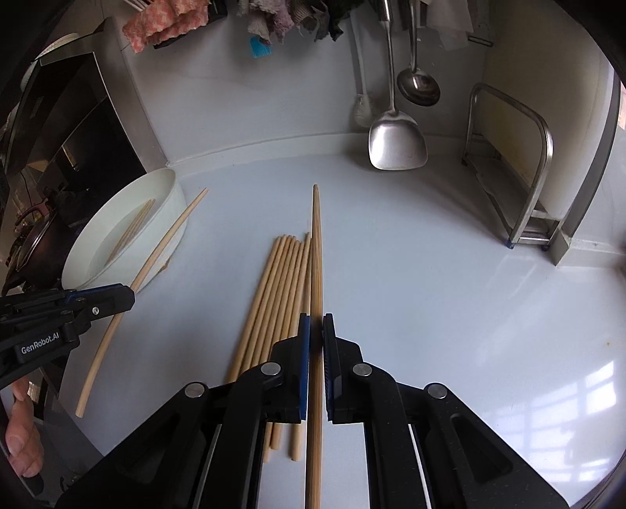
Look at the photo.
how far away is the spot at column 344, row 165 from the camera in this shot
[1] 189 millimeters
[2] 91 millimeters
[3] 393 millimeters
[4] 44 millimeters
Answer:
3
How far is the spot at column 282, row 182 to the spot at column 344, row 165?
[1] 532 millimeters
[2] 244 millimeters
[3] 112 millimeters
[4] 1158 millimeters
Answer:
3
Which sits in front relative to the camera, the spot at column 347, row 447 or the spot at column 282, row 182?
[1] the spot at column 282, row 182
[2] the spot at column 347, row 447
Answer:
2
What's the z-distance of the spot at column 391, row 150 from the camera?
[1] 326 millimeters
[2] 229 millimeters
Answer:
1
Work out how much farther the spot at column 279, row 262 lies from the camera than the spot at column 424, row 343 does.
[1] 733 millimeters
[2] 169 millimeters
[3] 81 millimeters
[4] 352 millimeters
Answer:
3
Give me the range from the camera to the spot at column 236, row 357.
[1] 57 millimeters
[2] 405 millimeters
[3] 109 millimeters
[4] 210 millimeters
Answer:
4
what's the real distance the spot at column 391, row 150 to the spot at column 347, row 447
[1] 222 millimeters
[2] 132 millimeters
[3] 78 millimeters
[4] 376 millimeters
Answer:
4
